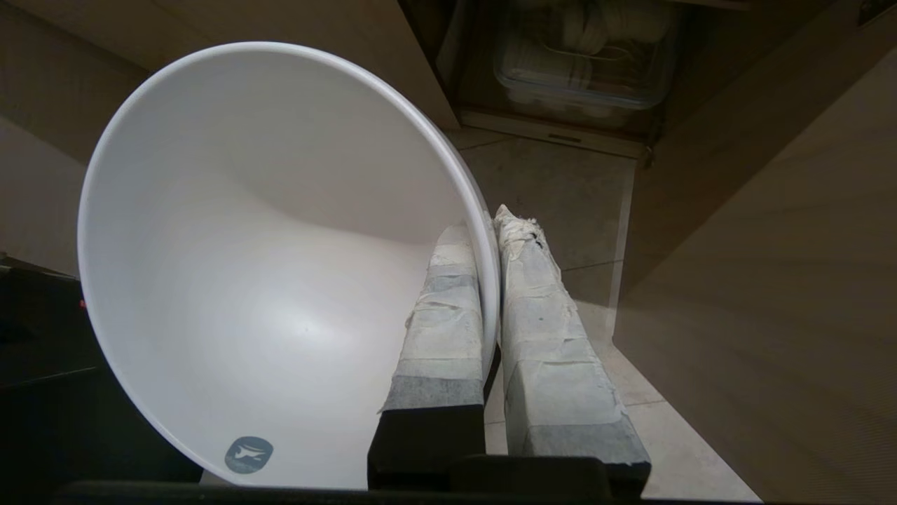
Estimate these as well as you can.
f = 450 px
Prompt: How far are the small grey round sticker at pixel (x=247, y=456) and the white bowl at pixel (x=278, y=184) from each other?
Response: 88 millimetres.

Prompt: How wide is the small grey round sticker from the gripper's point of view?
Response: 12 millimetres.

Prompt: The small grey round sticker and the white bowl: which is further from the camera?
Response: The white bowl.

